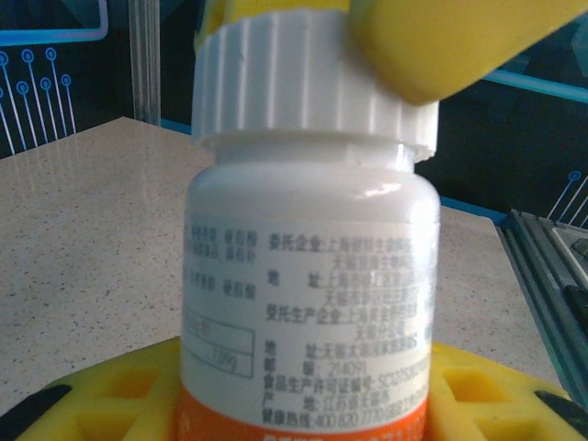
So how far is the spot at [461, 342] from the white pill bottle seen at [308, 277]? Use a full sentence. The real-world distance between the spot at [461, 342] and the white pill bottle seen at [308, 277] is approximately 14.1 in.
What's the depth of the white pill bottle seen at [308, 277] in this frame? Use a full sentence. As far as I can tell, the white pill bottle seen at [308, 277] is 1.9 in from the camera.
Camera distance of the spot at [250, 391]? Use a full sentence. Looking through the camera, the spot at [250, 391] is about 2.0 in away.
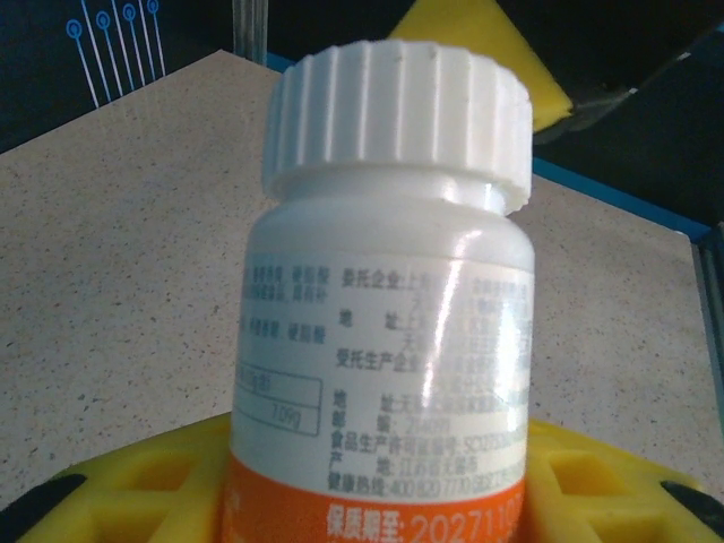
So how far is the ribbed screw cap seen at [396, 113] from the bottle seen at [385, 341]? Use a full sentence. The real-world distance between the ribbed screw cap seen at [396, 113] and the bottle seen at [385, 341] is approximately 1.2 in.
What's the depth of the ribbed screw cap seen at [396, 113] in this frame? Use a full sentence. As far as I can tell, the ribbed screw cap seen at [396, 113] is 2.3 in from the camera.
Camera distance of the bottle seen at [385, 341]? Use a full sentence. Looking through the camera, the bottle seen at [385, 341] is about 2.1 in away.
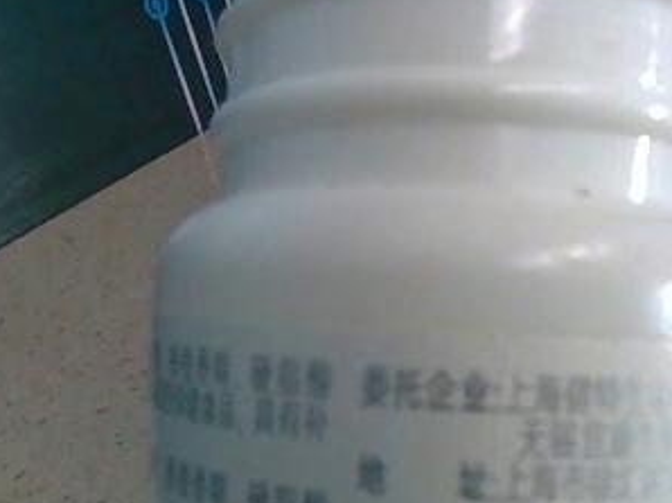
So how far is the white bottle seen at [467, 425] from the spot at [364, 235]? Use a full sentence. The real-world distance between the white bottle seen at [467, 425] and the spot at [364, 235] is approximately 0.5 in.
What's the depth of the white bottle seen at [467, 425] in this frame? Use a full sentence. As far as I can tell, the white bottle seen at [467, 425] is 1.8 in from the camera.
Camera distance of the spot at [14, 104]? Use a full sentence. Looking through the camera, the spot at [14, 104] is about 20.2 in away.
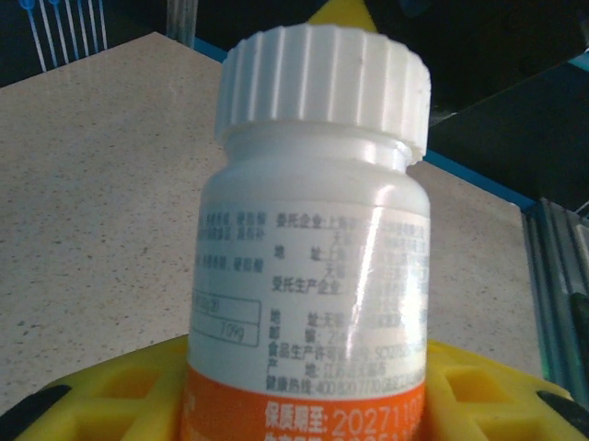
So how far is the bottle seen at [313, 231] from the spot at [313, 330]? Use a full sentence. The real-world distance between the bottle seen at [313, 231] and the spot at [313, 330] is approximately 0.5 in.
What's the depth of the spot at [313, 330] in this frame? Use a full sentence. As far as I can tell, the spot at [313, 330] is 1.9 in from the camera.
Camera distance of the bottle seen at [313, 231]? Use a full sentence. Looking through the camera, the bottle seen at [313, 231] is about 2.0 in away.
